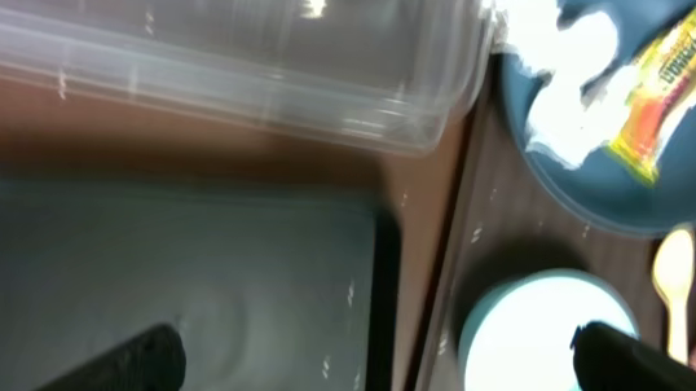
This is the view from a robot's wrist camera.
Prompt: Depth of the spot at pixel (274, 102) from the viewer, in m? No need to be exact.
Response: Approximately 0.29 meters

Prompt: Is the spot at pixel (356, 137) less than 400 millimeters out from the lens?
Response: Yes

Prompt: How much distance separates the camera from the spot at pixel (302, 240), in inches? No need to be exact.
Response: Approximately 11 inches

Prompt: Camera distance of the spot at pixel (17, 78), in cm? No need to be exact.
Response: Approximately 27 centimeters

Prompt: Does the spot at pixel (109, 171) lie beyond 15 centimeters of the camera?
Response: Yes

